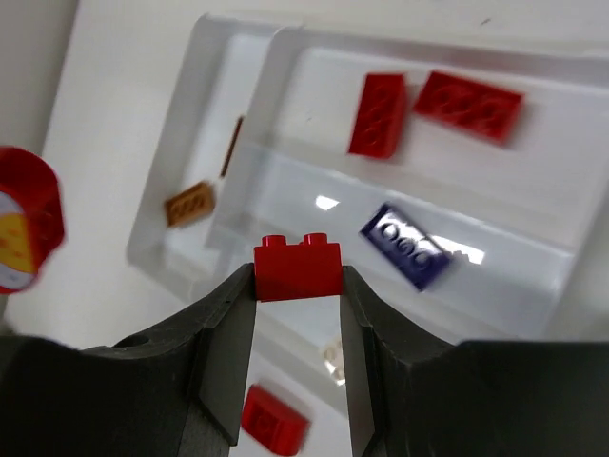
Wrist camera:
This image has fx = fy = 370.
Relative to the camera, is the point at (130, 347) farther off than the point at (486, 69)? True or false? False
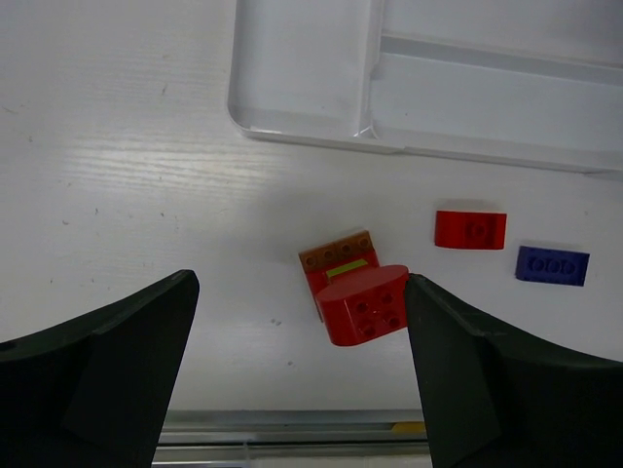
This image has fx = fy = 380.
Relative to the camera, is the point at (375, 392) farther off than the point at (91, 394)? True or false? True
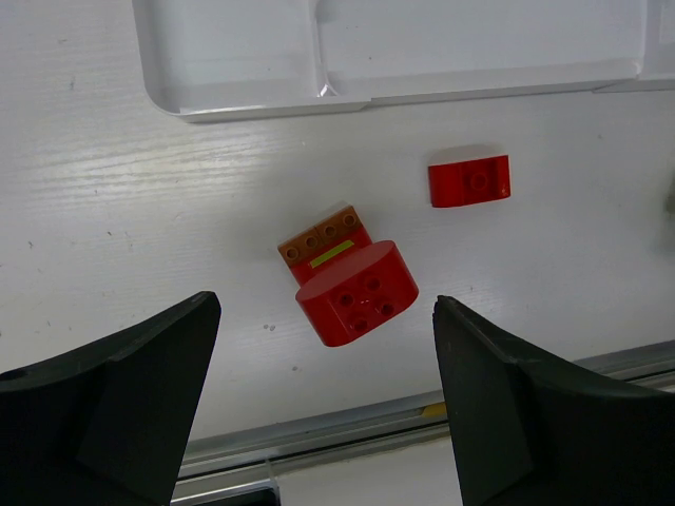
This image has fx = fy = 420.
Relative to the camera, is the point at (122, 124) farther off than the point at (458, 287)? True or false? False
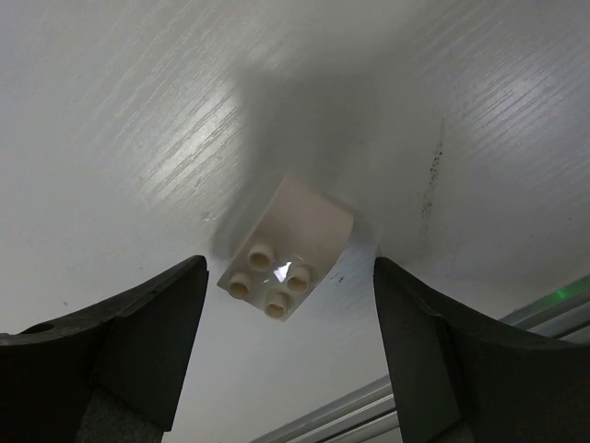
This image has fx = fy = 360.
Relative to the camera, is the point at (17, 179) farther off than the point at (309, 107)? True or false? True
